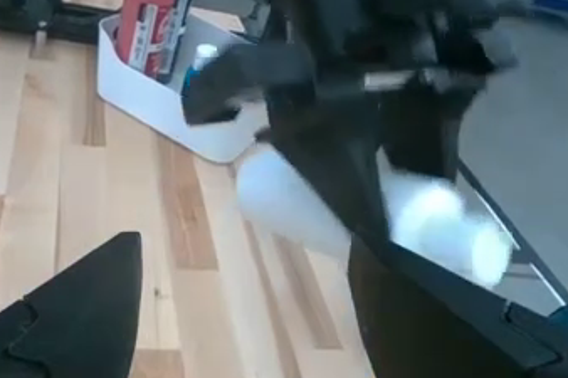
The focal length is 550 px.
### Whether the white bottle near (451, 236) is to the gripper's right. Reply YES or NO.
YES

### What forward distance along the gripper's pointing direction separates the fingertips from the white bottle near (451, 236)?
about 0.103 m

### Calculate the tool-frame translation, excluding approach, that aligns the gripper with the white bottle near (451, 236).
right: 0.090 m, down: 0.049 m

